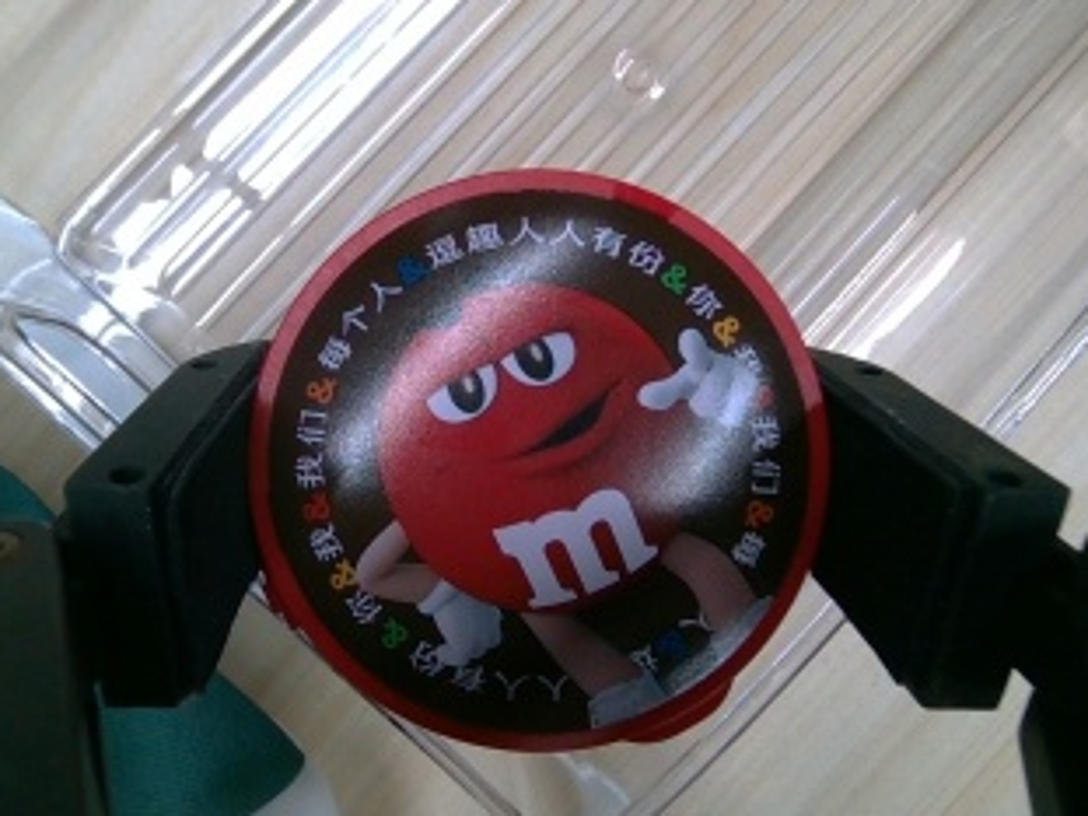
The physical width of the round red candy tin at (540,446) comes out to 56 mm.
